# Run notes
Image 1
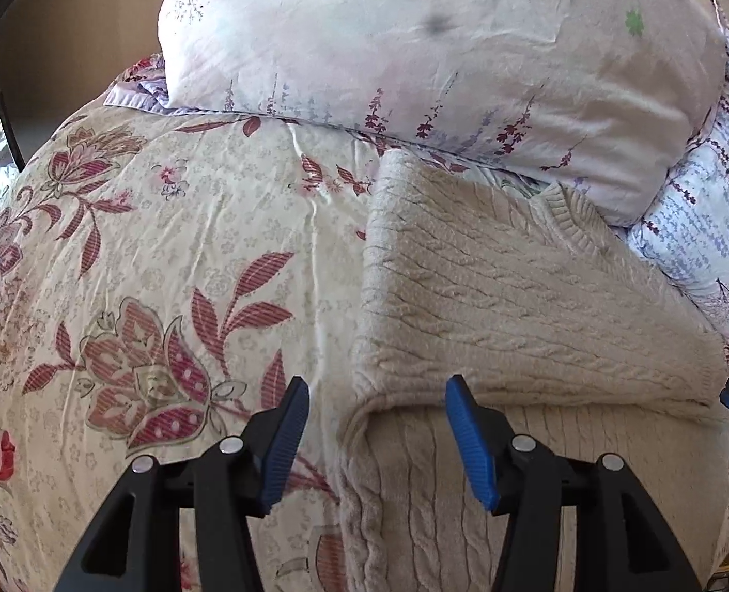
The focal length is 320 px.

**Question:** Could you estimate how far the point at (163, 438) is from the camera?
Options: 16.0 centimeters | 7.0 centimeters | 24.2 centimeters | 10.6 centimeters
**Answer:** 10.6 centimeters

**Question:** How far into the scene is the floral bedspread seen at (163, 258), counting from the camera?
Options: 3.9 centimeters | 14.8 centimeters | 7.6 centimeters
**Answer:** 14.8 centimeters

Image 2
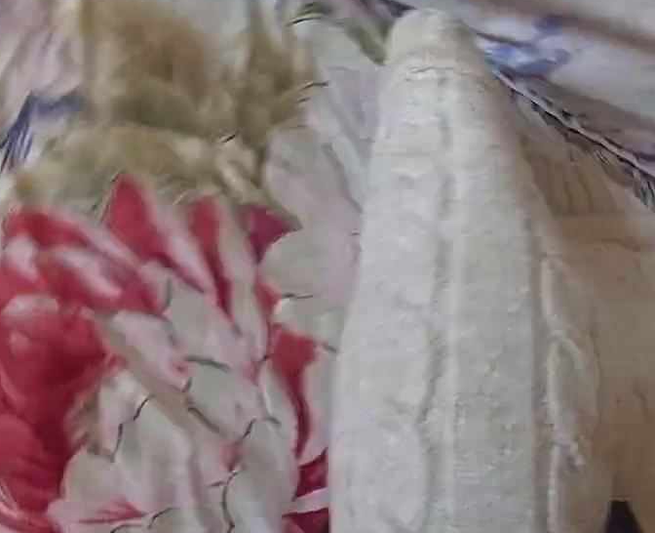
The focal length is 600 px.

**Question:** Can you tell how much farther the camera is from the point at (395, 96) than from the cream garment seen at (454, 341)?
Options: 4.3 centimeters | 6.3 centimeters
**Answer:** 4.3 centimeters

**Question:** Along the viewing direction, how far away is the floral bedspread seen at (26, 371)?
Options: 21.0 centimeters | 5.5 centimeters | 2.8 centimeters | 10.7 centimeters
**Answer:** 10.7 centimeters

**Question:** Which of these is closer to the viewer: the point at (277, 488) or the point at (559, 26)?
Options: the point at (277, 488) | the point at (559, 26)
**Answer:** the point at (277, 488)

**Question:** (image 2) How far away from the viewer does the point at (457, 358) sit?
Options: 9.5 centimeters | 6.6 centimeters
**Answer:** 9.5 centimeters

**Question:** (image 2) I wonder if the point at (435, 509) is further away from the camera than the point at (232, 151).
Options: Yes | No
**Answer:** No

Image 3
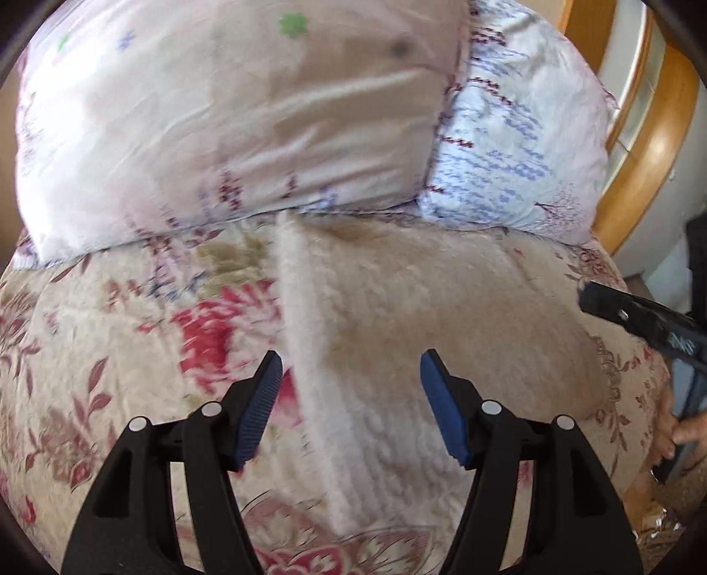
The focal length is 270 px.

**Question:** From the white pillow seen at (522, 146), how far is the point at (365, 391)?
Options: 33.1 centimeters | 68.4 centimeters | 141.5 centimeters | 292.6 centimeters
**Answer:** 33.1 centimeters

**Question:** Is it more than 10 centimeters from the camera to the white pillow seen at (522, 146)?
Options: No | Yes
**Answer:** Yes

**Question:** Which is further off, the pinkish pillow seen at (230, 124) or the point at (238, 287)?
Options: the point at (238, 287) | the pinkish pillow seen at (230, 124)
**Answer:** the point at (238, 287)

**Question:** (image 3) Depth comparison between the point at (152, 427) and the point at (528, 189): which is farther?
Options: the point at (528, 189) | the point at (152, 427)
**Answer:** the point at (528, 189)

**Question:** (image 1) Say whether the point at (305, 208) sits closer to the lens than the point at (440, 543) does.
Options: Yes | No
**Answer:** No

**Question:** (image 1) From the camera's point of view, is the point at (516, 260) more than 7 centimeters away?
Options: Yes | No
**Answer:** Yes

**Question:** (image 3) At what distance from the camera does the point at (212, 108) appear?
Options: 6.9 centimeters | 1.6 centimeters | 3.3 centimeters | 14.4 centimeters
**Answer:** 14.4 centimeters

